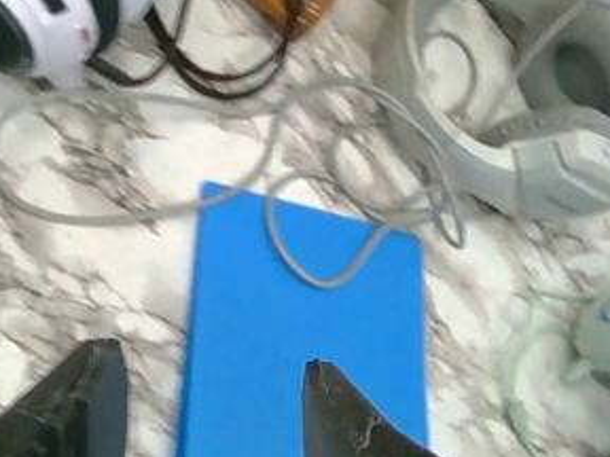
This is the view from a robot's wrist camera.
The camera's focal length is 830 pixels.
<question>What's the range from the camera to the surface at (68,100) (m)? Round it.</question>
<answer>0.46 metres</answer>
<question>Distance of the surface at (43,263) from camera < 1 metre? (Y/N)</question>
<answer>Y</answer>
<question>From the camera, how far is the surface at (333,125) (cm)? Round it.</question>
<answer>55 centimetres</answer>
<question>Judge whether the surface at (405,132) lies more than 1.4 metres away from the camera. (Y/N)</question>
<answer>N</answer>
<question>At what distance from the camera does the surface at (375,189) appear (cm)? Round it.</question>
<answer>56 centimetres</answer>
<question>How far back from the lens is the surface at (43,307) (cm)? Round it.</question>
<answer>43 centimetres</answer>
